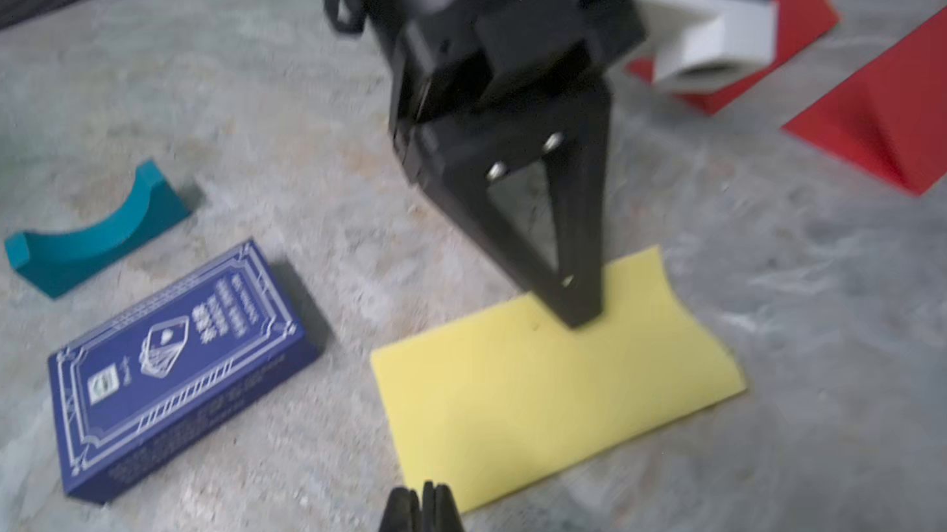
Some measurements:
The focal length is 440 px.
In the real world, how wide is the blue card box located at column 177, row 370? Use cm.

6.1 centimetres

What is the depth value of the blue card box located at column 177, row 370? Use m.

0.163 metres

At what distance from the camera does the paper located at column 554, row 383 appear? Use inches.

6.2 inches

